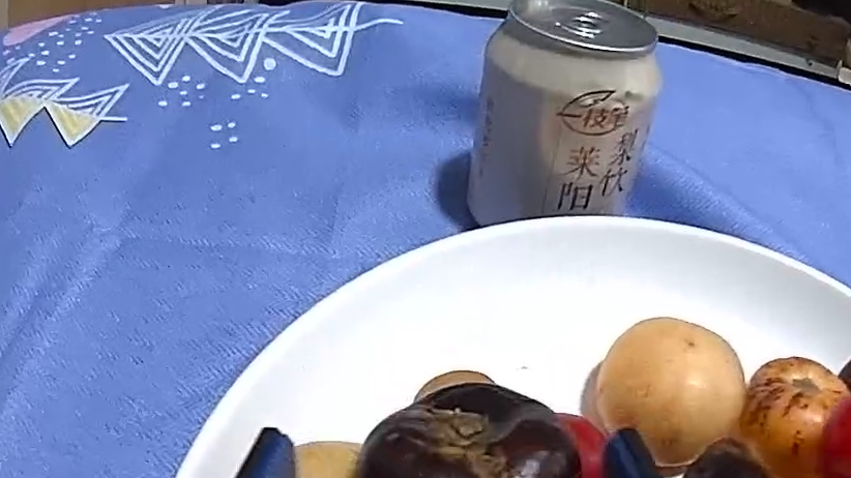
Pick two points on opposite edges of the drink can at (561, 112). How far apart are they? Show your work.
Physical span ≈ 6.0 cm
Endpoints: (479, 101), (650, 124)
Span in pixels = √((650 - 479)² + (124 - 101)²) = 173 px
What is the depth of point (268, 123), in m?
0.29
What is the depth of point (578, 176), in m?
0.21
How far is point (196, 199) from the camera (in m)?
0.25
